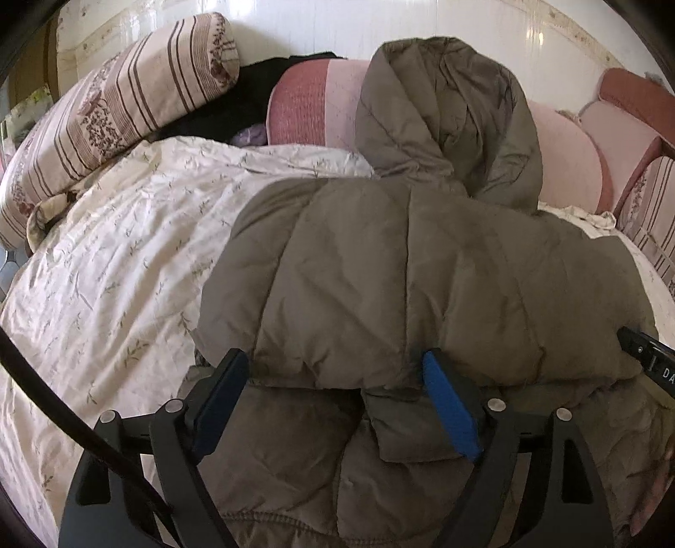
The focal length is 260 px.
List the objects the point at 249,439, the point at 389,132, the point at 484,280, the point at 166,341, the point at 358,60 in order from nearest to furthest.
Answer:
the point at 249,439
the point at 484,280
the point at 166,341
the point at 389,132
the point at 358,60

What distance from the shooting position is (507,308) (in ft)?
0.385

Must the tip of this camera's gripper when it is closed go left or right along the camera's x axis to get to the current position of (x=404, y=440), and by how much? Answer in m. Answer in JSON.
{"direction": "right", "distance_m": 0.031}

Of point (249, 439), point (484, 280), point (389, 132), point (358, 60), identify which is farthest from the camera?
point (358, 60)

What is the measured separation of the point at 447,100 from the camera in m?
0.280

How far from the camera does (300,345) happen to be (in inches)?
4.63

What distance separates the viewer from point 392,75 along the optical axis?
236 millimetres

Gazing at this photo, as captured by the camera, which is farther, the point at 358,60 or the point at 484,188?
the point at 358,60

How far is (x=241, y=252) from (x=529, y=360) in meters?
0.179

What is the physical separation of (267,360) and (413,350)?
2.70 inches

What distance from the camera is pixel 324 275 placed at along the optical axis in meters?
0.137

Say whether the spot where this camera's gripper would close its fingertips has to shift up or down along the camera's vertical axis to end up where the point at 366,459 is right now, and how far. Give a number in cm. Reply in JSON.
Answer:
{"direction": "down", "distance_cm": 4.9}

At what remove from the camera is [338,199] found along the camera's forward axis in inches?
7.18

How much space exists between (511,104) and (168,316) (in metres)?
0.493

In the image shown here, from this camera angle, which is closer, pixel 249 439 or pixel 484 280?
pixel 249 439

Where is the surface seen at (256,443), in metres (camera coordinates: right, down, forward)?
(-0.037, 0.075, 0.102)

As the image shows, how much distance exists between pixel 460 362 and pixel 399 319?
0.117 ft

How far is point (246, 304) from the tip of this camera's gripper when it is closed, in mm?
54

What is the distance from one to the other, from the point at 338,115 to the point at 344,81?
6.8cm

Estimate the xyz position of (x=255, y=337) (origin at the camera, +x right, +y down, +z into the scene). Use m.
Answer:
(-0.041, 0.027, 0.126)

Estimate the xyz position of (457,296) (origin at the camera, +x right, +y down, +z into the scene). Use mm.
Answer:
(61, 7, 121)

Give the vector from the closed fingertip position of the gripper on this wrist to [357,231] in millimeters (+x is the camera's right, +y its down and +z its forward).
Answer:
(13, -66, 24)

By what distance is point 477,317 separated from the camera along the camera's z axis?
11.4 centimetres

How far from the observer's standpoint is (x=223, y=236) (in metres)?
0.264

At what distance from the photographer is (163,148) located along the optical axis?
0.347 m

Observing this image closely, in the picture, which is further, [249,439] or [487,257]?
[487,257]

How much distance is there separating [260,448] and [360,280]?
0.097 metres
